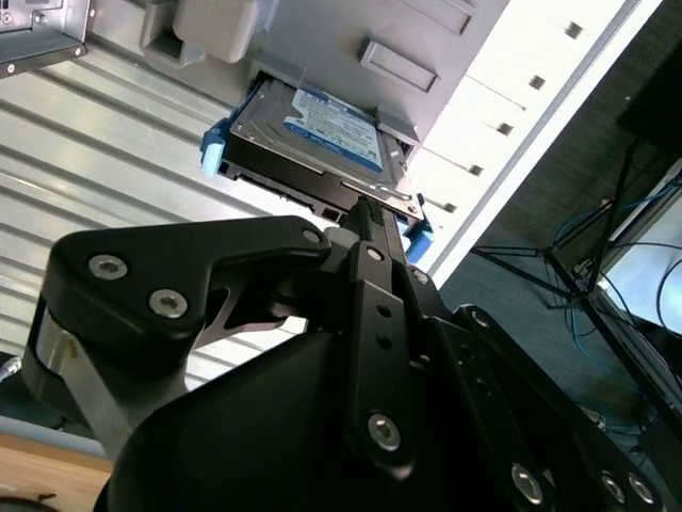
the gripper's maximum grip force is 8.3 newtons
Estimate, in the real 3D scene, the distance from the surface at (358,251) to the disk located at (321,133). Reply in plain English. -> I'd say 132 mm.
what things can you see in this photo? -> black gripper, hard drive, blue clips, ridged metal surface, cables, dark floor
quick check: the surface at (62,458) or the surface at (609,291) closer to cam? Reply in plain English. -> The surface at (62,458) is nearer.
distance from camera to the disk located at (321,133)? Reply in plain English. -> Around 230 mm.
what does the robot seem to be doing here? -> it seems to be gripping or reaching for a hard drive in its holder.
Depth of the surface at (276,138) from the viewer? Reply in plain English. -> The surface at (276,138) sits about 197 mm away.
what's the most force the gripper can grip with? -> 8.3 newtons
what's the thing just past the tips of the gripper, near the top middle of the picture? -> a hard drive in a caddy
